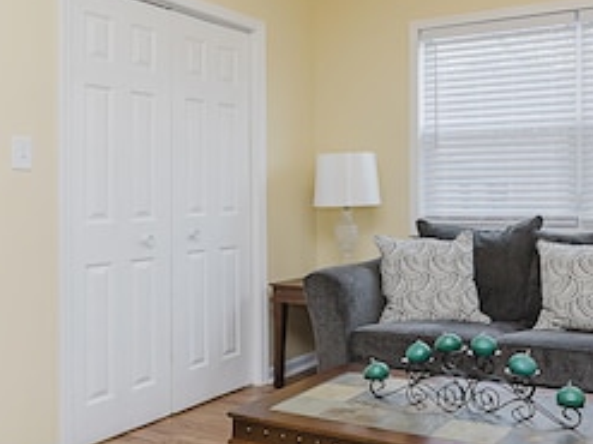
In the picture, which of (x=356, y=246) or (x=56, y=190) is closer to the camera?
(x=56, y=190)

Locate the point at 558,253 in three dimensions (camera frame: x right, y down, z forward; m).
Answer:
(1.17, 0.14, 3.26)

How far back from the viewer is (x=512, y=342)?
2.95m

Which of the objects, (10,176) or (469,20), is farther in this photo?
(469,20)

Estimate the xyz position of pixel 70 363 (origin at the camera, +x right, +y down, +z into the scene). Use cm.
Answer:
(-89, 56, 319)

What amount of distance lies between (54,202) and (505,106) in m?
2.32

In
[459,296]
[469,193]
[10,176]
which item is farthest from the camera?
[469,193]

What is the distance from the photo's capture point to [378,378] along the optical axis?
226 cm

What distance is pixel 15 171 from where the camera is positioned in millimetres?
2918

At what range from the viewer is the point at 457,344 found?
224cm

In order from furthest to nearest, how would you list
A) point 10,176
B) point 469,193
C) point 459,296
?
point 469,193 → point 459,296 → point 10,176

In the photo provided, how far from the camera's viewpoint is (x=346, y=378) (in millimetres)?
2505

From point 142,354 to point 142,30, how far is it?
57.9 inches

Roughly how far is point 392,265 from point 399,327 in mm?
401

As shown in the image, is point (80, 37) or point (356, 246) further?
point (356, 246)

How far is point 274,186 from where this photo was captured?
4.32 m

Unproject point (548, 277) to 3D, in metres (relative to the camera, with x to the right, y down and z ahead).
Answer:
(1.12, 0.24, 3.26)

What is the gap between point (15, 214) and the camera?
2927mm

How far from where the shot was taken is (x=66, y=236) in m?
3.13

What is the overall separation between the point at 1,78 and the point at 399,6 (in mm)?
2292

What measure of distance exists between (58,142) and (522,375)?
6.54ft

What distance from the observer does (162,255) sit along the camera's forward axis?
11.9 ft

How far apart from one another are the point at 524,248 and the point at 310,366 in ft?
5.14
